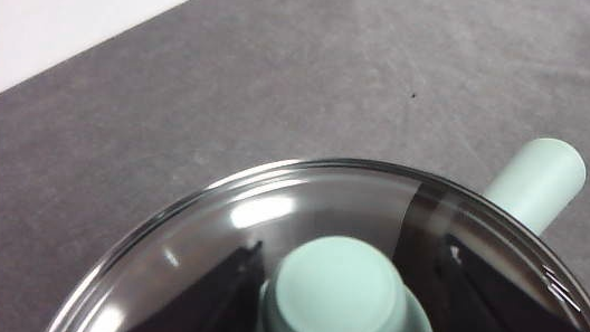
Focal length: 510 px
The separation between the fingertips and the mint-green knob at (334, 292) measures 1.5 cm.
